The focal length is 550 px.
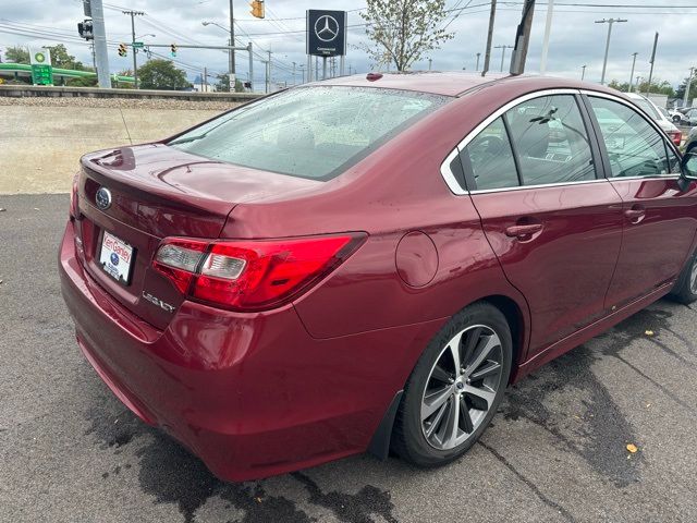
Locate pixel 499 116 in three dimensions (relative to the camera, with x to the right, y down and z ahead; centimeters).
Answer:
(66, -63, 238)

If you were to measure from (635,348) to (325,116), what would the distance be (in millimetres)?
2655

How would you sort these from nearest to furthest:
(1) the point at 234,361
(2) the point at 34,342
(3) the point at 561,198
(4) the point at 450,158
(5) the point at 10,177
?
1. (1) the point at 234,361
2. (4) the point at 450,158
3. (3) the point at 561,198
4. (2) the point at 34,342
5. (5) the point at 10,177

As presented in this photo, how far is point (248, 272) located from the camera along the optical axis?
164 centimetres

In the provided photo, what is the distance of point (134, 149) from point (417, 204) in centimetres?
143

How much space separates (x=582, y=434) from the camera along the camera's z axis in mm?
2672

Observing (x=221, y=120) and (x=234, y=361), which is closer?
(x=234, y=361)

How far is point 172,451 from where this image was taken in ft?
7.89

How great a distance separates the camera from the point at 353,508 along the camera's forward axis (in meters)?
2.13

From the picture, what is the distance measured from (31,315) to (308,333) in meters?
2.85

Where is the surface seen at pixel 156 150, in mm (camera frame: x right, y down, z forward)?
(-895, -514, 2553)

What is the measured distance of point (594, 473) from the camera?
2.38 m

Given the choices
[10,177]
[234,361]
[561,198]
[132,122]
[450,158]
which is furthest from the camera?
[132,122]

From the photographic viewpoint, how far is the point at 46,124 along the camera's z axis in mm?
11406

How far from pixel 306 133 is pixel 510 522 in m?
1.78

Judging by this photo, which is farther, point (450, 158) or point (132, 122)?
point (132, 122)

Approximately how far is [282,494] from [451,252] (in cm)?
117

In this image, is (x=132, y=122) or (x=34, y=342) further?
(x=132, y=122)

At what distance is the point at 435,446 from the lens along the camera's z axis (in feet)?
7.55

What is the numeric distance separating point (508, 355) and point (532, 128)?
108cm

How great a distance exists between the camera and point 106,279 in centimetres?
216

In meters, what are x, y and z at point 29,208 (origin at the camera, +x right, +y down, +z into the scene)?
(-3.99, -0.66, 6.87)

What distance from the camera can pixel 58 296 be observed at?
4.04m
